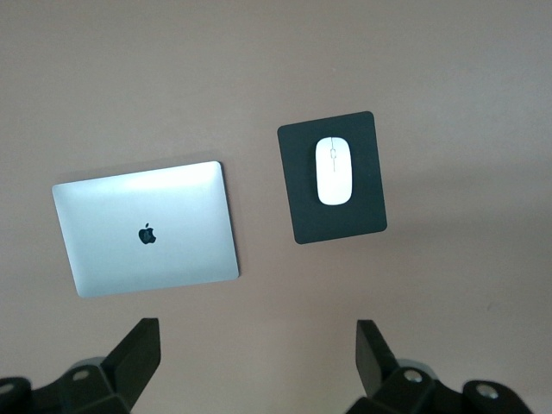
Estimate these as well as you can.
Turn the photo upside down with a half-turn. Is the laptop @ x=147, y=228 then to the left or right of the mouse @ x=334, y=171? Right.
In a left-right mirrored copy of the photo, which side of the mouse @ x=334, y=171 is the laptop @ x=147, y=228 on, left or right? Right.
